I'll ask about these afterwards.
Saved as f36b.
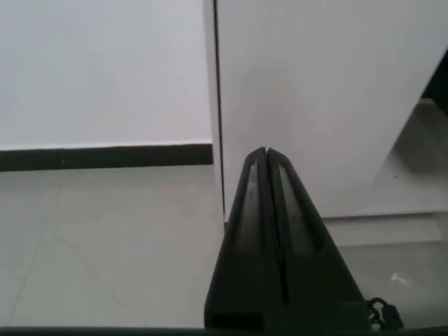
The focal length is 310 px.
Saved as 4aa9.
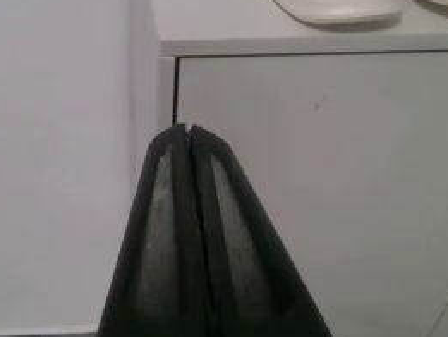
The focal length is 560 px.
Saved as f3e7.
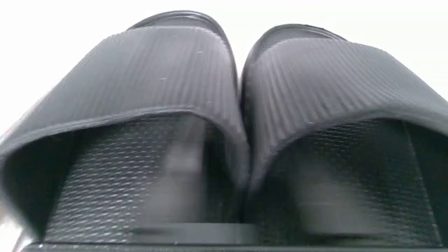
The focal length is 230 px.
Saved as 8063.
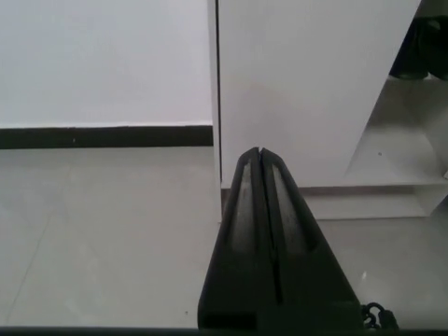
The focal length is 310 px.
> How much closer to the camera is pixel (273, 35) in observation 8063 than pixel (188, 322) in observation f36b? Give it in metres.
0.146 meters
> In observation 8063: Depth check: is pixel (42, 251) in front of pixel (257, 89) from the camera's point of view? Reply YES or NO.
NO
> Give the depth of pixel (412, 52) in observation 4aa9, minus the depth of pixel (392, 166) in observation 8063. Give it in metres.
-0.249 meters
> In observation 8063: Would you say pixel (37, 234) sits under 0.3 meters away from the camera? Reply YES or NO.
NO
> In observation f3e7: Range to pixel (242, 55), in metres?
0.208 meters
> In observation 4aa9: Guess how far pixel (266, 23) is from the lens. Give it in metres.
0.302 meters
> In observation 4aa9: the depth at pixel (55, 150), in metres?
0.615 meters
